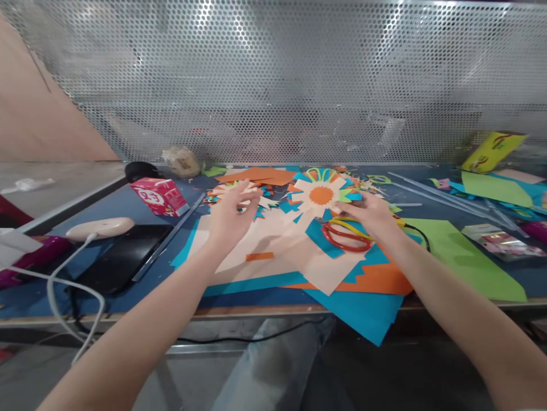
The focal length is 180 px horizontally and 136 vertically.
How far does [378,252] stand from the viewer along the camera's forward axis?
12.06 inches

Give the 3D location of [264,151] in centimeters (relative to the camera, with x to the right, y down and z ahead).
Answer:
(-3.5, -29.1, 74.5)

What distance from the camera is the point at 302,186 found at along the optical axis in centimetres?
30.4

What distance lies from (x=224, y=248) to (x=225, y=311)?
0.357 ft

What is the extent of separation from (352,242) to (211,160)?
0.631m

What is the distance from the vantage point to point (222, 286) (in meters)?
0.277

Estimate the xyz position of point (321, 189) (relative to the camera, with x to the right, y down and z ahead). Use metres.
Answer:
(0.082, -0.036, 0.300)

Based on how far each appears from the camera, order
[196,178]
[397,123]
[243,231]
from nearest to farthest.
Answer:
1. [243,231]
2. [196,178]
3. [397,123]

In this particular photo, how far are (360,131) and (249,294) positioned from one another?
94.7cm

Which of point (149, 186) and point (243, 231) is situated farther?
point (149, 186)

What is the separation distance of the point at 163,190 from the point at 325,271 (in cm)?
36.5

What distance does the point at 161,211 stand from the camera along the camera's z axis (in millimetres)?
433

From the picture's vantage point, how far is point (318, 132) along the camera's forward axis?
2.658ft

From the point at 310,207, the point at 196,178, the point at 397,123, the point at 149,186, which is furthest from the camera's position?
the point at 397,123

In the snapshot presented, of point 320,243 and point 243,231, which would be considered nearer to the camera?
point 243,231

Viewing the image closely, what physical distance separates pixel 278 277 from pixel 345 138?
83.1 centimetres

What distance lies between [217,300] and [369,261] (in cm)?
24.8

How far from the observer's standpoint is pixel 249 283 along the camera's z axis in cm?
27.7

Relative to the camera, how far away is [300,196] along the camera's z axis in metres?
0.306

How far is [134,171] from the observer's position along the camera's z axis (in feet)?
1.858

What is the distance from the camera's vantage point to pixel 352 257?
0.301 m

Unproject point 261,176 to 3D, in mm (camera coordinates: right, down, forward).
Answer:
(-37, -127, 599)

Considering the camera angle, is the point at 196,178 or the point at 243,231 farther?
the point at 196,178
